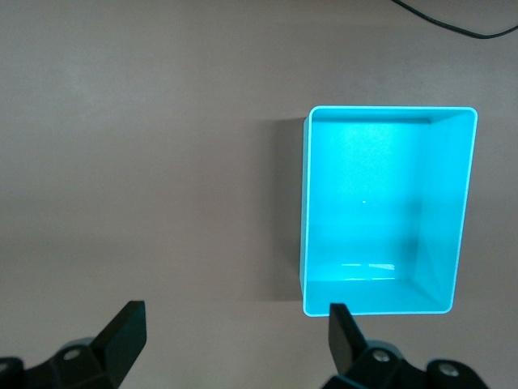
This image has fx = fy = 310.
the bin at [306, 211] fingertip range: 314 millimetres
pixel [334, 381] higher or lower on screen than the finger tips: lower
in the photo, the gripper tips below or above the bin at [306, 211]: below
